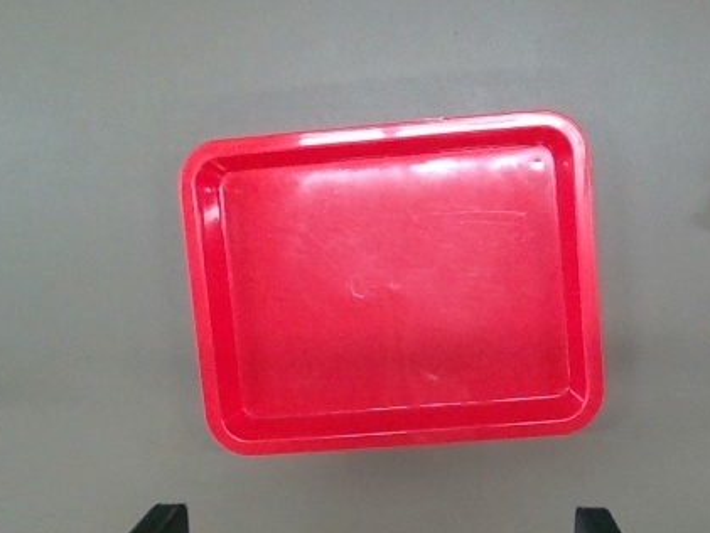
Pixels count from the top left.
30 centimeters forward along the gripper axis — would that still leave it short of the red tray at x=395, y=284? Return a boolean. True
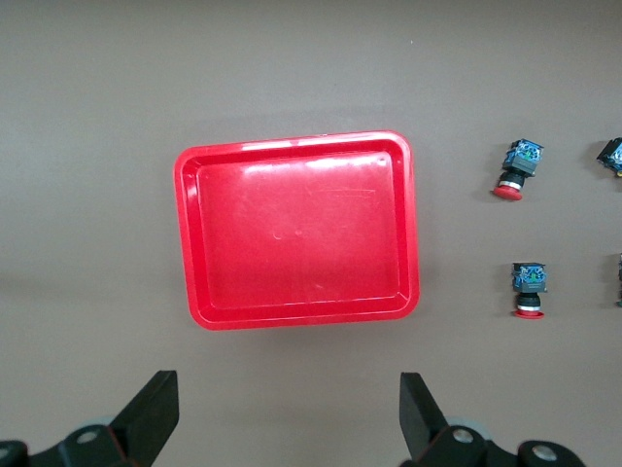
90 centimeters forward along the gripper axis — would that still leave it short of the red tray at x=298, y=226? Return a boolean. False
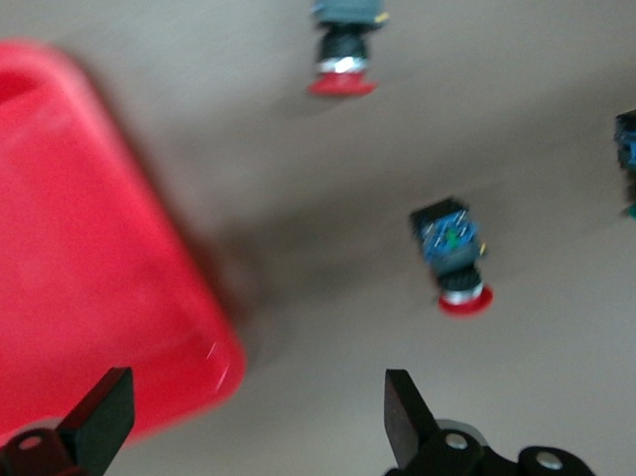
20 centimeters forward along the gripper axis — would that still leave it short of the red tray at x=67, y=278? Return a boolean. False
